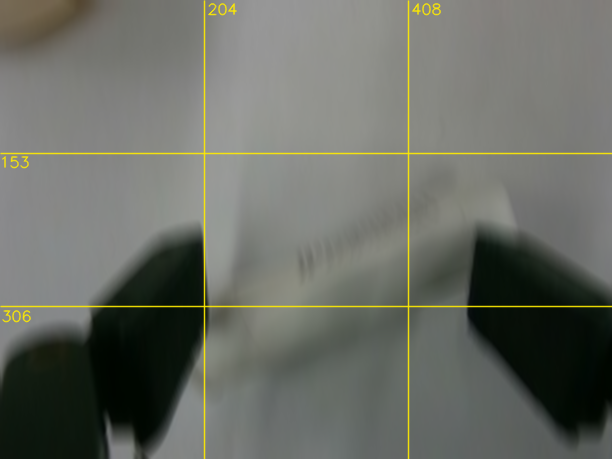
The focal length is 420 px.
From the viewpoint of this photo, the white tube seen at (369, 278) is 105 mm away.
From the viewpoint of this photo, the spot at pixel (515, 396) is 125 mm away.
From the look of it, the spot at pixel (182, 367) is 79 mm from the camera.
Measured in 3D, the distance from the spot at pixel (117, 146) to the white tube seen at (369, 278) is 85 mm.
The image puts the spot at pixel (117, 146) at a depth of 126 mm.
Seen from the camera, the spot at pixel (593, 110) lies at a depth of 116 mm.
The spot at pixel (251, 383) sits 130 mm from the camera.
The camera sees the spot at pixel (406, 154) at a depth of 120 mm.
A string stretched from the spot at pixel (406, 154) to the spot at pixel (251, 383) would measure 85 mm.
